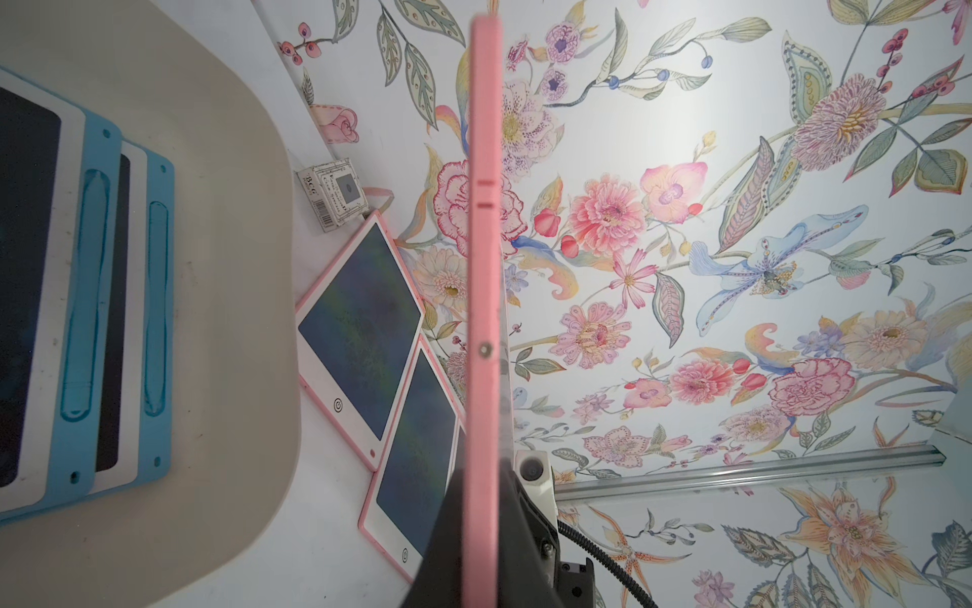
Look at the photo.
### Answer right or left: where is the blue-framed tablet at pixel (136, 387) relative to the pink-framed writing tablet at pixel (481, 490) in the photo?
left

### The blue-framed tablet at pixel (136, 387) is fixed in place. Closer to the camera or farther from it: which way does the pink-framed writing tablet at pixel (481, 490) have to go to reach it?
farther

